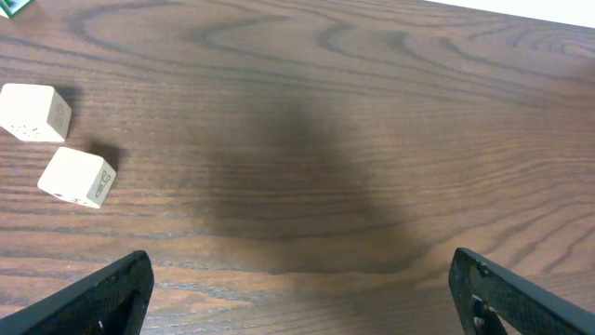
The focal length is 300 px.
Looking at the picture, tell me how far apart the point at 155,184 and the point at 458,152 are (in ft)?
0.987

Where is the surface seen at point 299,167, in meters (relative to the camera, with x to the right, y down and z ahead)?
(0.004, 0.002, 0.273)

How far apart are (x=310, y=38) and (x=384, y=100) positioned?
10.6cm

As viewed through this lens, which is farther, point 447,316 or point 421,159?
point 421,159

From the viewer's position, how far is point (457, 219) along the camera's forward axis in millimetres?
293

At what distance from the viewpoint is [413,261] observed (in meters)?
0.266

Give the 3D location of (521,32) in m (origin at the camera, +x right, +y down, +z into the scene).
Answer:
(0.327, -0.194, 0.432)

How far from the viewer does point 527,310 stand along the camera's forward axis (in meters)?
0.065

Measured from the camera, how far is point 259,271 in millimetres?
234

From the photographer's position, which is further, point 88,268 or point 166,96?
point 166,96

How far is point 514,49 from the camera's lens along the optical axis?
412mm

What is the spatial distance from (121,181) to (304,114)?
0.553 feet

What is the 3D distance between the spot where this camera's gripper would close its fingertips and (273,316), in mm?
152

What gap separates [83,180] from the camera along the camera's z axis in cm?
20.0

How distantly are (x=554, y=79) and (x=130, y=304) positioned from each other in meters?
0.543

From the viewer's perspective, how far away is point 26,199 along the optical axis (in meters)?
0.213

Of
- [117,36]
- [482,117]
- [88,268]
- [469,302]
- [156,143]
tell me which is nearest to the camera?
[469,302]

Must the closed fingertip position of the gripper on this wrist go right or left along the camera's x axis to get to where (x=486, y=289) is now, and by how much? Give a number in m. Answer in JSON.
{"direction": "right", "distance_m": 0.050}

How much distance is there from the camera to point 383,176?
11.44 inches

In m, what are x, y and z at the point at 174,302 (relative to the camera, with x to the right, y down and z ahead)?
(-0.086, 0.097, 0.213)

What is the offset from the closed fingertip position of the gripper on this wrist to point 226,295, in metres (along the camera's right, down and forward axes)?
(-0.050, 0.061, 0.127)

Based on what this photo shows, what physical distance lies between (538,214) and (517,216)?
1.15 inches

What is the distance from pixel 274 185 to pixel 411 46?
0.817 feet

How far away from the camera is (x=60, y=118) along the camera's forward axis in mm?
226

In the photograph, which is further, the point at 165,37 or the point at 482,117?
the point at 482,117

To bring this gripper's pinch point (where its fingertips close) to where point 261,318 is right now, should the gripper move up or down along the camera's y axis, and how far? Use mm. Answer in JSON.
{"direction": "down", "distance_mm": 78}

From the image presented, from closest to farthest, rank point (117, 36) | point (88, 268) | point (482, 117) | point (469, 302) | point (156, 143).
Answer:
point (469, 302) < point (88, 268) < point (156, 143) < point (117, 36) < point (482, 117)
